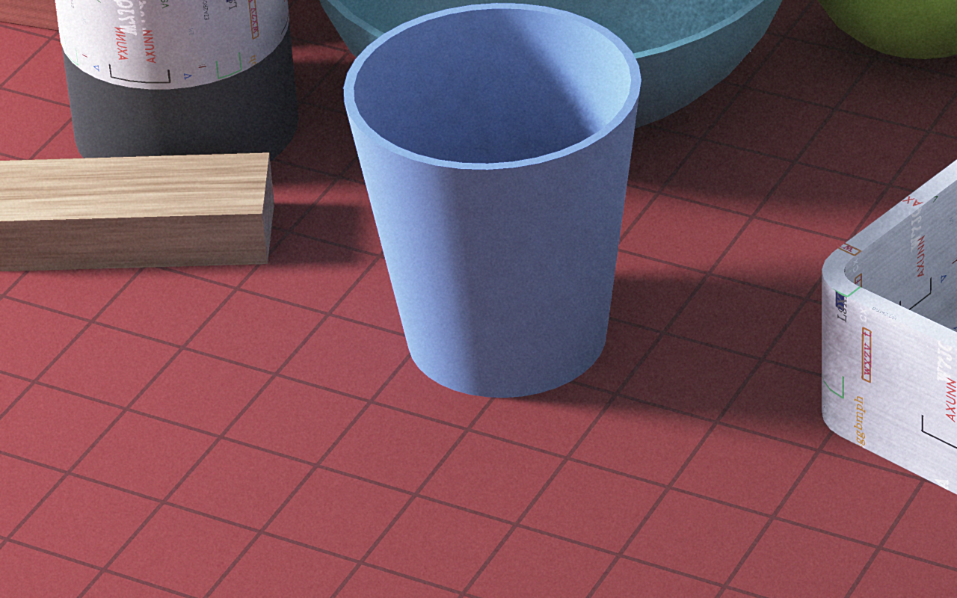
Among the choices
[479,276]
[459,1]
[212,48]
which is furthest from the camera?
[459,1]

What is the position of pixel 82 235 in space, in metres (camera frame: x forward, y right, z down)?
(1.251, -0.127, -0.020)

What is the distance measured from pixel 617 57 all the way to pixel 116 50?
0.18 metres

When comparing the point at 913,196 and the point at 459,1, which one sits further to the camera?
the point at 459,1

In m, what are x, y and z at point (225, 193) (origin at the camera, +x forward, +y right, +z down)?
(1.254, -0.081, -0.034)

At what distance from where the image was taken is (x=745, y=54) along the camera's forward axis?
4.195 feet

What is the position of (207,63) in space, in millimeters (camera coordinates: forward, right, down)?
(1265, -88, -76)

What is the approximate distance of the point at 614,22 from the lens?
1.35m

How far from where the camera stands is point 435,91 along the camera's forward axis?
1204mm

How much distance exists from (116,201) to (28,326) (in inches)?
2.00

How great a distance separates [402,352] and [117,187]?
11.6 centimetres

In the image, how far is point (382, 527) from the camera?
1149 millimetres

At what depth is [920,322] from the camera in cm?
112.7

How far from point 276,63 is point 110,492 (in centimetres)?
18.6

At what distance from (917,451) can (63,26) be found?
0.32 metres

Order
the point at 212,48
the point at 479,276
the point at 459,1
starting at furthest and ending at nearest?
the point at 459,1 > the point at 212,48 > the point at 479,276

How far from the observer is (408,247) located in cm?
116.4

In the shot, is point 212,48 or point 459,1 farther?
point 459,1

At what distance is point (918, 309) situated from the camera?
119.5cm

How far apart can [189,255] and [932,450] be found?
25.8cm

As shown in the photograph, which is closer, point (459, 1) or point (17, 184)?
point (17, 184)

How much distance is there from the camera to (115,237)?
4.106ft

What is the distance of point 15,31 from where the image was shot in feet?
4.51
